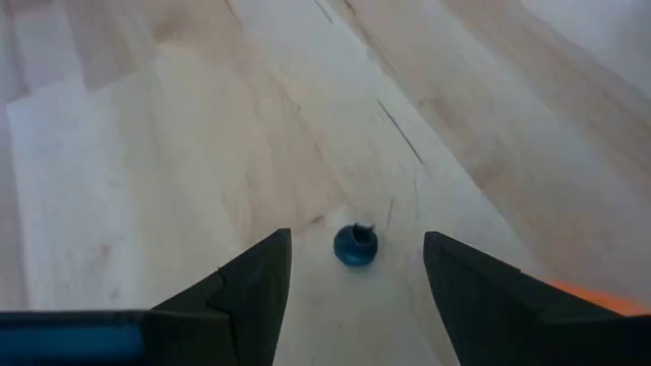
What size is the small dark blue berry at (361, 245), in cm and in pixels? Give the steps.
True size ≈ 1.5 cm
Edge pixels: (334, 245), (377, 245)
Apparent size = 377 - 334 = 43 px
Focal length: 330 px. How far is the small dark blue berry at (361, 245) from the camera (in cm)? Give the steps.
Depth = focal length · true size / apparent size = 330 · 1.5 / 43 = 11.5 cm
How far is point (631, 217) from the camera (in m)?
0.111
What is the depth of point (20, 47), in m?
0.194
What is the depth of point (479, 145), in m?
0.129
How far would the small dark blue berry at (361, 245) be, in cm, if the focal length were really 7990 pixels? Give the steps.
Depth = focal length · true size / apparent size = 7990 · 1.5 / 43 = 278.7 cm
